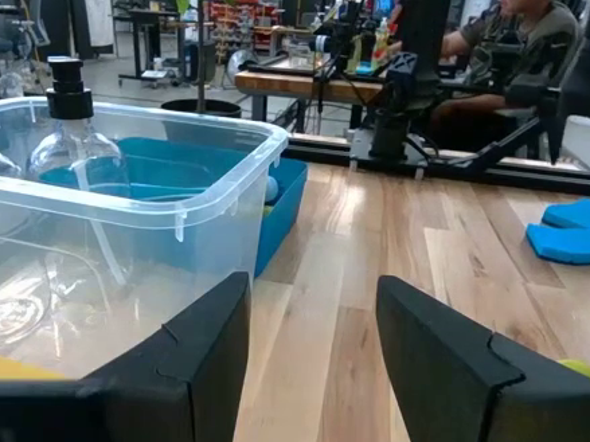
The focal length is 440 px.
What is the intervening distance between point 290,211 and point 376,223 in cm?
11.8

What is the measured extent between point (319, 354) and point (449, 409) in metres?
0.252

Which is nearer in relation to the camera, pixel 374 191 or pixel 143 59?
pixel 374 191

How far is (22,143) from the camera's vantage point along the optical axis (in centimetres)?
35.7

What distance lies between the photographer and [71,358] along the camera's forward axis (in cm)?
28.8

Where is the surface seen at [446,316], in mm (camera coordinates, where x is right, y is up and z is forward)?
(28, -18, 82)

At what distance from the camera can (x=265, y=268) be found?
0.428 meters

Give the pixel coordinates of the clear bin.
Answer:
[51, 206]

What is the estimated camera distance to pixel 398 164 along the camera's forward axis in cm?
74.1

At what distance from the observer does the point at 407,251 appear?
48.1 cm

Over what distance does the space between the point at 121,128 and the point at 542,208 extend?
0.580m

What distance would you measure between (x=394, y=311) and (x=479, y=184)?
69.7 cm

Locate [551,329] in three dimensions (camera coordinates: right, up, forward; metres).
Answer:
(0.220, -0.093, 0.376)

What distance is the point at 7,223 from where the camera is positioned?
0.229m

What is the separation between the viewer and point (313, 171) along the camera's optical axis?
711 mm

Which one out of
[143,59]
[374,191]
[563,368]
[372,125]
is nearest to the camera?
[563,368]

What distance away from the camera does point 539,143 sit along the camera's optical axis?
0.837 meters

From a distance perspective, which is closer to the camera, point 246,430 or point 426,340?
point 426,340
